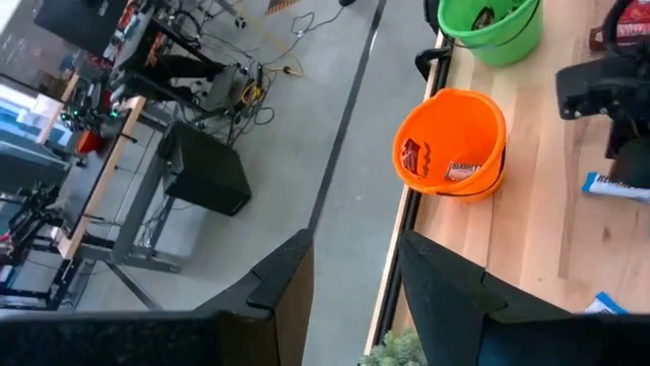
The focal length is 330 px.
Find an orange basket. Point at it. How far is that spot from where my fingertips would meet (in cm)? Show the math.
Where the fingertips would meet: at (358, 243), depth ~ 11.0 cm
Orange basket: at (452, 130), depth ~ 56.7 cm
Forward = object depth - fingertip depth = 56.7 - 11.0 = 45.7 cm
Right of the fingertips ~ 20.5 cm
Down from the fingertips ~ -11.5 cm
Distance = sqrt(forward**2 + right**2 + down**2) = sqrt(45.7**2 + 20.5**2 + (-11.5)**2) = 51.4 cm
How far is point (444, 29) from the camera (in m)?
0.56
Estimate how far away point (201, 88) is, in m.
3.58
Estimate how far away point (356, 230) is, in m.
1.75
